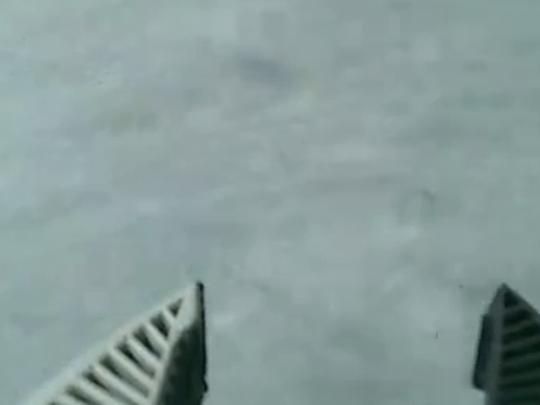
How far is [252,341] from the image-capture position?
18.6 centimetres

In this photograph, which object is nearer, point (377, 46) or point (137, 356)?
point (137, 356)

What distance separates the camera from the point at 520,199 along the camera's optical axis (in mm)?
203

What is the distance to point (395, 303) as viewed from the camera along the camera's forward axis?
0.191 m

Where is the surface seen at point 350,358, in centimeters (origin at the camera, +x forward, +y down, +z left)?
(18.4, 4.0, -2.1)

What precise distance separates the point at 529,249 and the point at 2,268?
144 millimetres

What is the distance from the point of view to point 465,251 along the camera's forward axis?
0.645 feet

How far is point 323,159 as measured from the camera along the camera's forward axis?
211mm

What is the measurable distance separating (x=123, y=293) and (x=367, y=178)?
7.6 centimetres

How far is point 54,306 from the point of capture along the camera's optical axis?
0.192 m

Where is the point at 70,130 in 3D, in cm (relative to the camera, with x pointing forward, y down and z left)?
(21.6, -2.2, 6.0)

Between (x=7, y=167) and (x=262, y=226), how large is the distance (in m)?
0.077

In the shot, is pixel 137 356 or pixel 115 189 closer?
pixel 137 356

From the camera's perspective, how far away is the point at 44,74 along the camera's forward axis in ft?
0.737

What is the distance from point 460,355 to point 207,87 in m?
0.109

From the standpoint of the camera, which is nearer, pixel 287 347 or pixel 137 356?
pixel 137 356

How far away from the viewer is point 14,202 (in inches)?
8.10

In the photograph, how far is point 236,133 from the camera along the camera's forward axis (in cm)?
21.5

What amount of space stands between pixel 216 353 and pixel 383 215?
61mm

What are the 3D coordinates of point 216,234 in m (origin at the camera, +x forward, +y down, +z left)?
(0.201, 0.009, 0.015)

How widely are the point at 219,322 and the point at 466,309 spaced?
0.065m
